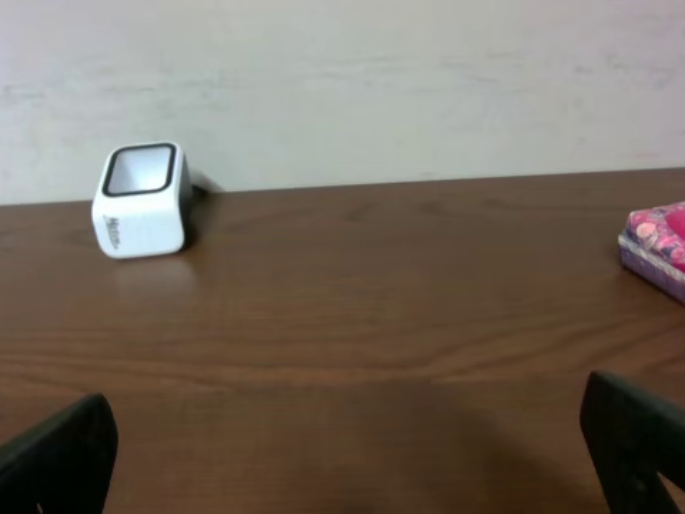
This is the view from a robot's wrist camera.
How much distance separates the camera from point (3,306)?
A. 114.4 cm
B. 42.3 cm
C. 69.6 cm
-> B.
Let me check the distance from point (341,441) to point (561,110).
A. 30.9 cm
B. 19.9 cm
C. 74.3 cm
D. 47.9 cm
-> D.
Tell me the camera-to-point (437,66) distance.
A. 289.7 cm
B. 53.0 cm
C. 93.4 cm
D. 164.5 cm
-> B.
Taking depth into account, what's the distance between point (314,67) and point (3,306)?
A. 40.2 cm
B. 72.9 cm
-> A.
